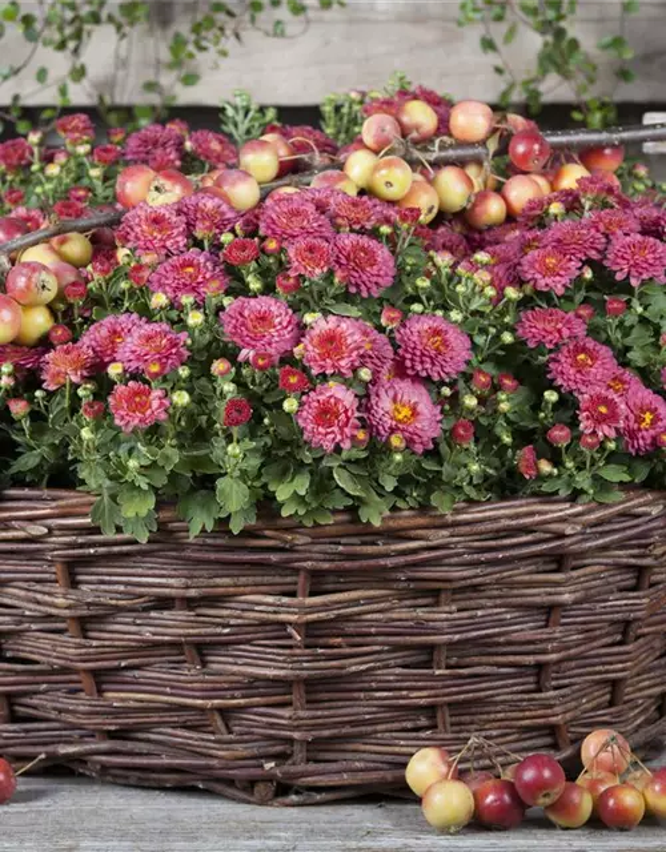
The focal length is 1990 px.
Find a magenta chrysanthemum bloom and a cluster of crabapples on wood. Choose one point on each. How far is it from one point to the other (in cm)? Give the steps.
Magenta chrysanthemum bloom: at (433, 346), depth ≈ 113.9 cm
Cluster of crabapples on wood: at (396, 171), depth ≈ 129.4 cm
Difference in the image plane ≈ 12.1 cm
Depth difference = 129.4 - 113.9 = 15.5 cm
Total distance = √(difference in the image plane² + depth difference²) = √(12.1² + 15.5²) = 19.7 cm
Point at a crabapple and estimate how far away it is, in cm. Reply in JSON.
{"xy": [448, 806], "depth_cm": 112.8}
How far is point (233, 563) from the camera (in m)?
1.143
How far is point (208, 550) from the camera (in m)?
1.141
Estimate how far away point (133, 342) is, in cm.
111.8
